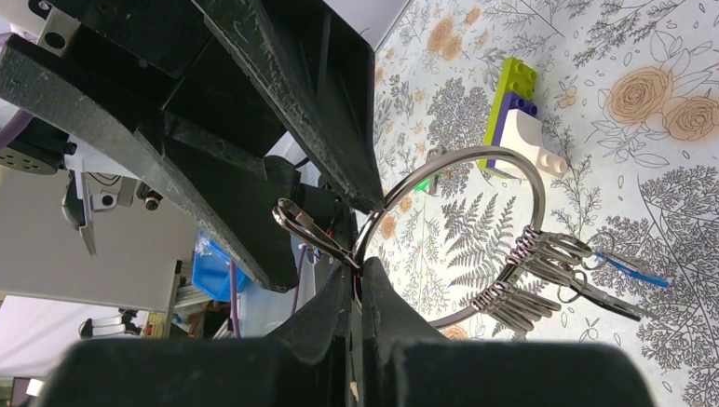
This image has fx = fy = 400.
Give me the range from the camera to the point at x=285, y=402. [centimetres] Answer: The range from the camera to the point at x=285, y=402 is 3.3 cm.
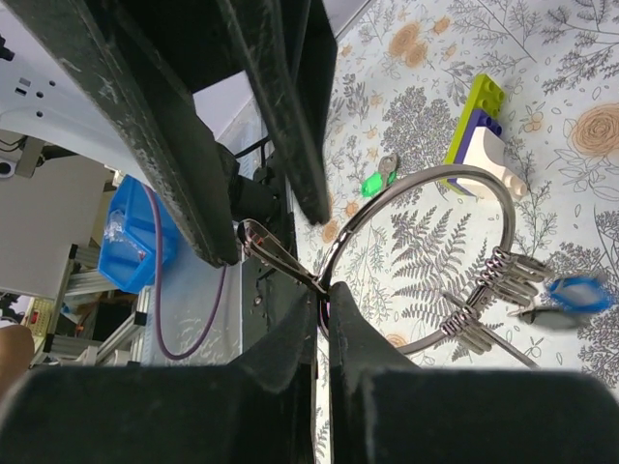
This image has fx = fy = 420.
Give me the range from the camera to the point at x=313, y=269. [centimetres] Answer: The range from the camera to the point at x=313, y=269 is 49.2 cm.
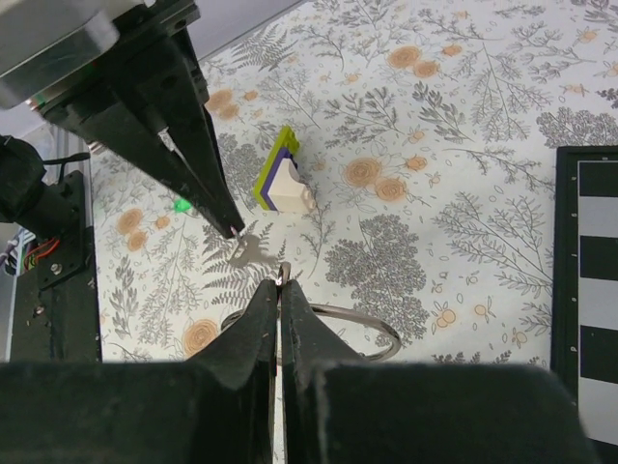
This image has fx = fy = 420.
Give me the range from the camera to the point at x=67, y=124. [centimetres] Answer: The range from the camera to the point at x=67, y=124 is 16.7 cm.
